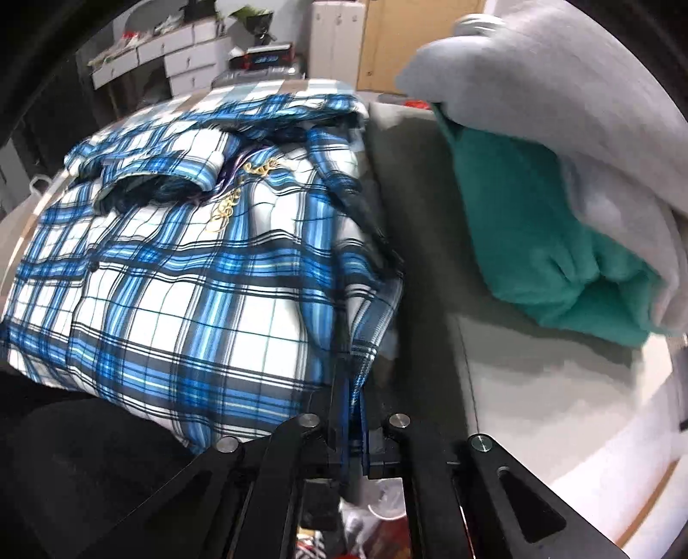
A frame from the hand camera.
Which is at a greater distance from the camera, the shirt located at (180, 275) or the surface at (508, 415)?
Answer:
the shirt located at (180, 275)
Please compare the surface at (351, 72) and the surface at (469, 409) and say which is nearer to the camera.
Answer:
the surface at (469, 409)
Which lies at the greater depth: the surface at (138, 413) or the surface at (251, 107)?
Answer:
the surface at (251, 107)
Please tell me the depth of the surface at (200, 268) as seen from the camera. I need it in mm.
Answer:
172 millimeters
